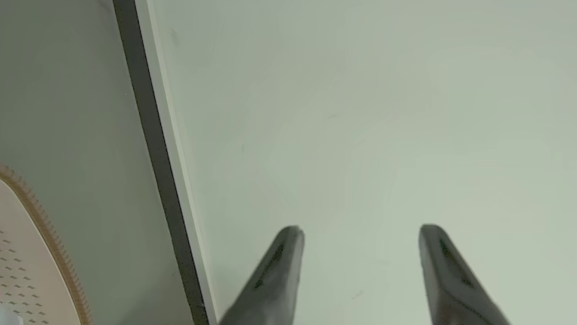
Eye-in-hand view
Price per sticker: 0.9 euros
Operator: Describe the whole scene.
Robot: A large, pale, slightly greenish surface fills most of the view, with a light edge and a dark strip along its left side. Beyond the strip is a greyer area, where part of a curved, pale object with small dots and a tan, toothed border can be seen. Two grey gripper fingers reach in from the bottom.
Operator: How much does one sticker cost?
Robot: 0.9 euros
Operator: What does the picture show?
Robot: It shows two grey gripper fingers in front of a plain, pale surface, with a dark strip and part of a curved, dotted object to the left.
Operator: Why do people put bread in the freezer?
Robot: Freezing bread keeps it from going stale or mouldy for longer.
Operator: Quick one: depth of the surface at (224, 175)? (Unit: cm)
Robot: 79.8
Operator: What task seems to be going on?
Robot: No clear task can be made out, as the gripper is open and holds nothing.
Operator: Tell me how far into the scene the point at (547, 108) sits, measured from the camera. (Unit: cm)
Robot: 58.2
